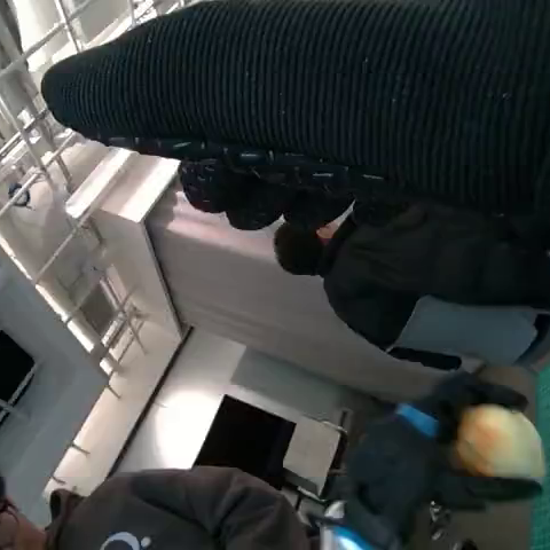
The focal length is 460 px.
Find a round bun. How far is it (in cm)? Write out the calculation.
Location: (499, 441)
Edges: (499, 475), (505, 409)
Size in pixels = √((505 - 499)² + (475 - 409)²) = 66 px
Real size ≈ 4.5 cm
Distance = focal length · real size / size in pixels = 460 · 4.5 / 66 = 31.4 cm
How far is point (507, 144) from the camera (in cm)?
5.9
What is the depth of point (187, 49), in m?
0.072
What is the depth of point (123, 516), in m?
0.689
